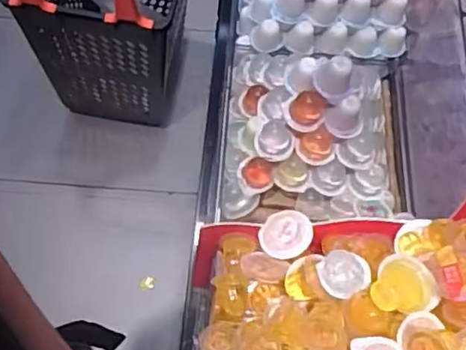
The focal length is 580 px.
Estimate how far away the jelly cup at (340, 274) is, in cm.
57.9
